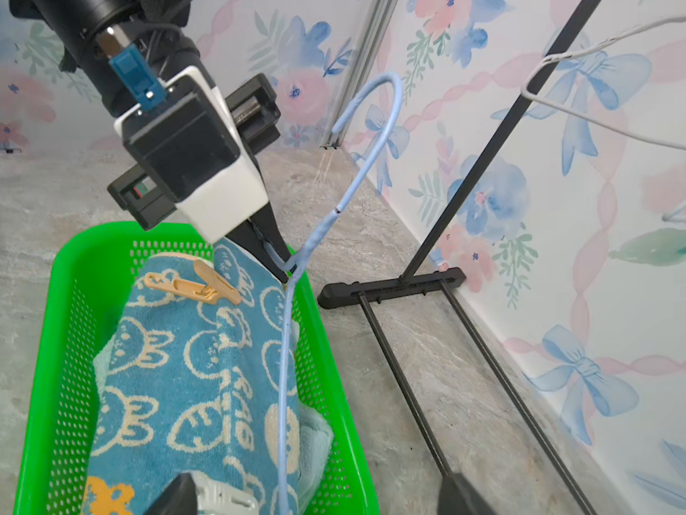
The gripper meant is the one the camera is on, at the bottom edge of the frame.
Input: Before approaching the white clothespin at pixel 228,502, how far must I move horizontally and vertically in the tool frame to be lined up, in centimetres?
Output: Move 6.4 centimetres to the left and 13.9 centimetres down.
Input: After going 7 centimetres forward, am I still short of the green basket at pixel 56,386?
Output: yes
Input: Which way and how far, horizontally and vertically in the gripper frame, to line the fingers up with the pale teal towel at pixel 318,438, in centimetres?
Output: To center the pale teal towel at pixel 318,438 on the tool axis, the gripper moves 1.0 centimetres to the left and 19.4 centimetres down.
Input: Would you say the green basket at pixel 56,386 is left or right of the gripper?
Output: My answer: left.
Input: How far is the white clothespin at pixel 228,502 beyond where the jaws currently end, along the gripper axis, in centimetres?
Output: Something like 9.4 centimetres.
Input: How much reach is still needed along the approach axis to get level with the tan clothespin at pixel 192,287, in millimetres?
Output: I'd say 260 millimetres.
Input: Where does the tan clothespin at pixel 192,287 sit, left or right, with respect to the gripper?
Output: That's left.
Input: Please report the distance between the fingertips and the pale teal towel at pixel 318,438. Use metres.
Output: Looks like 0.273 metres.
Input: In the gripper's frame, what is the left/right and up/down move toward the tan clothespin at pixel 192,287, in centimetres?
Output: The in-plane displacement from the gripper axis to the tan clothespin at pixel 192,287 amounts to 13.2 centimetres to the left and 8.2 centimetres down.
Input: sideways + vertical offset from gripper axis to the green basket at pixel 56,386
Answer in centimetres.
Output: To line the gripper up with the green basket at pixel 56,386 in its own frame, it should move 22.3 centimetres to the left and 12.3 centimetres down.
